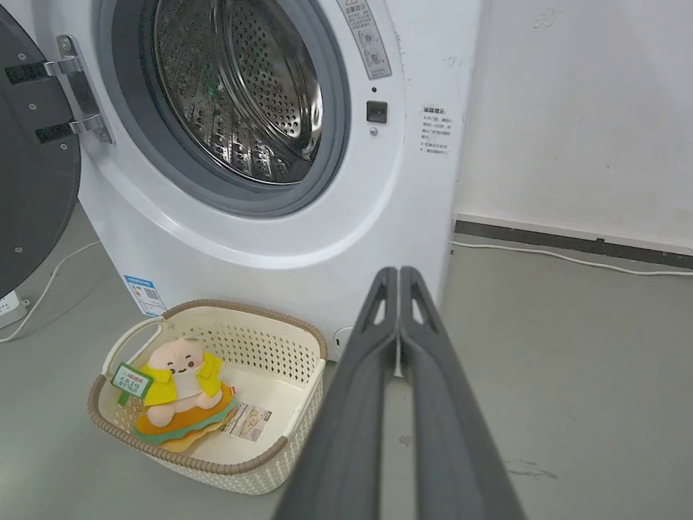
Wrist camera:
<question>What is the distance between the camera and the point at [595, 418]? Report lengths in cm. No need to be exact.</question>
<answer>Approx. 56cm.</answer>
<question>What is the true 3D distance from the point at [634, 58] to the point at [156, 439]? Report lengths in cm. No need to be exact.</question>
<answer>Approx. 108cm.</answer>
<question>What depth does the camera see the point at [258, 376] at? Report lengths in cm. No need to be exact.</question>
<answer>Approx. 67cm.</answer>
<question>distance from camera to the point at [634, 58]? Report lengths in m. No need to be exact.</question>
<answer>Approx. 0.62m.</answer>
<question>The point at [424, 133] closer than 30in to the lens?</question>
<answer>Yes.</answer>
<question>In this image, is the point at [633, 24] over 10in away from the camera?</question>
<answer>Yes.</answer>
